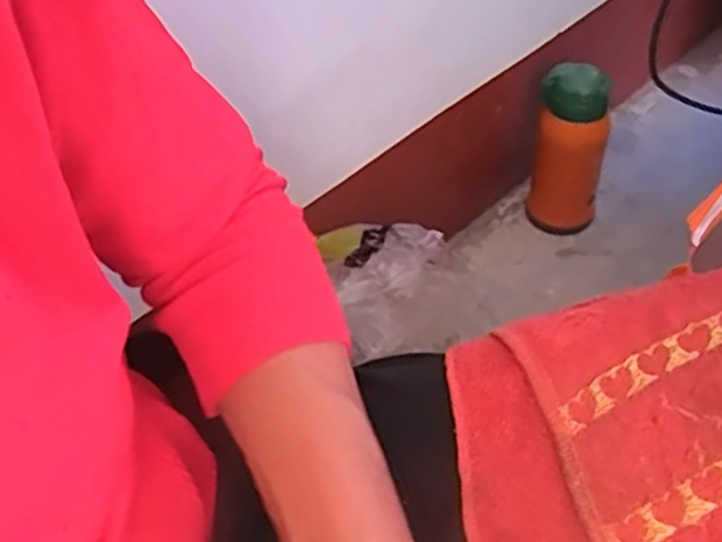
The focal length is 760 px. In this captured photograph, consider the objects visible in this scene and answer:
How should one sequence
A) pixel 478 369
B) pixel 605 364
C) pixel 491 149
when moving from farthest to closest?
1. pixel 491 149
2. pixel 478 369
3. pixel 605 364

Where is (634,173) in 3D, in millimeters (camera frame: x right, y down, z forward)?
(366, -130, 1020)

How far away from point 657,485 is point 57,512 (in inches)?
8.32

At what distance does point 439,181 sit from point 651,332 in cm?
56.9

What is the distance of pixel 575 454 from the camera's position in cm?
30.0

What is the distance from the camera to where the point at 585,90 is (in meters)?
0.794

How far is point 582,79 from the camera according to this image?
792 millimetres

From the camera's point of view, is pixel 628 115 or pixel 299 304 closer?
pixel 299 304

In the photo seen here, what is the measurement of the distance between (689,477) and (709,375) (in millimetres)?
38

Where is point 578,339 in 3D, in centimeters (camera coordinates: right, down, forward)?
(9.2, 2.9, 32.1)

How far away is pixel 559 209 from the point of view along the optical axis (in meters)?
0.951

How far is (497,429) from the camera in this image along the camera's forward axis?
1.070 feet

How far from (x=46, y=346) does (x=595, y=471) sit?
205 millimetres

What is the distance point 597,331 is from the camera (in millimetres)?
320

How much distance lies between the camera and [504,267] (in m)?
0.892

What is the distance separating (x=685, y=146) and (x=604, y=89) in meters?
0.277

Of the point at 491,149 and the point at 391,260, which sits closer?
the point at 391,260

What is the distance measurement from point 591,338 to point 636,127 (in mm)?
848

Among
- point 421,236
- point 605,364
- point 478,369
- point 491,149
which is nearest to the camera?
point 605,364

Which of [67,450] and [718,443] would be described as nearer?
[67,450]

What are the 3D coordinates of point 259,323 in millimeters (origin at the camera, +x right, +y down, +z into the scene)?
(-42, 22, 316)

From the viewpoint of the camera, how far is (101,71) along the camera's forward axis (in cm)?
24.6

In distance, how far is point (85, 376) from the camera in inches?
10.10
